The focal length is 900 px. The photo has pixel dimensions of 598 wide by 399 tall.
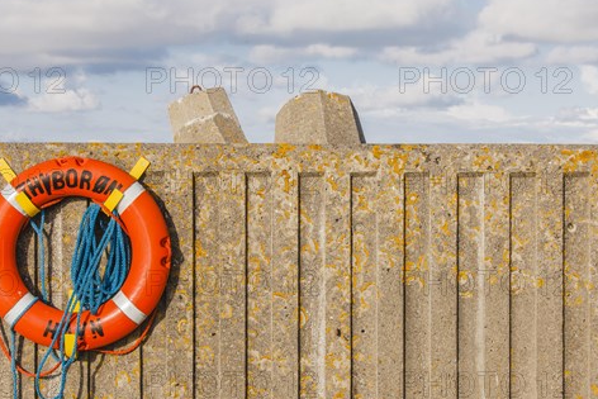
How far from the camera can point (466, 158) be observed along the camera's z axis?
14.4 feet

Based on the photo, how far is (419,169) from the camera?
434 centimetres

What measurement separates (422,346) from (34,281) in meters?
1.88

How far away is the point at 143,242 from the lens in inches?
161

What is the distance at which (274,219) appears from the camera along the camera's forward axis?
426 centimetres

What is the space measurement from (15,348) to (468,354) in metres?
2.18

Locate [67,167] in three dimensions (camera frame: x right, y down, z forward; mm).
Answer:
(-1060, -146, 4096)

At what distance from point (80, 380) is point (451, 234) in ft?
6.26

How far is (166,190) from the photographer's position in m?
4.22

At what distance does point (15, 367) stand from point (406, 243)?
195 centimetres

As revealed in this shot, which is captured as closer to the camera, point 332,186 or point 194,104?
point 332,186

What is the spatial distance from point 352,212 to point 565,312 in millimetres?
1197

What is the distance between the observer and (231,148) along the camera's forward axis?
4.25 metres

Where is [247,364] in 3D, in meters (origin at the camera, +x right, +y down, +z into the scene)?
(-0.25, 0.79, 4.29)

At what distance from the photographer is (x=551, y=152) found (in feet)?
14.6

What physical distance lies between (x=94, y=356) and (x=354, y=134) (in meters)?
1.77

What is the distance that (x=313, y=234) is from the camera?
14.0 ft

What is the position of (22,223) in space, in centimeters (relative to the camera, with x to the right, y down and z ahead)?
(-127, 11, 410)

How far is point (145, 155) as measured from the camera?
4.21 meters

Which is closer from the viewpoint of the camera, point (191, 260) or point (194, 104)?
point (191, 260)

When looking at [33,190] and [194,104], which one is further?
[194,104]
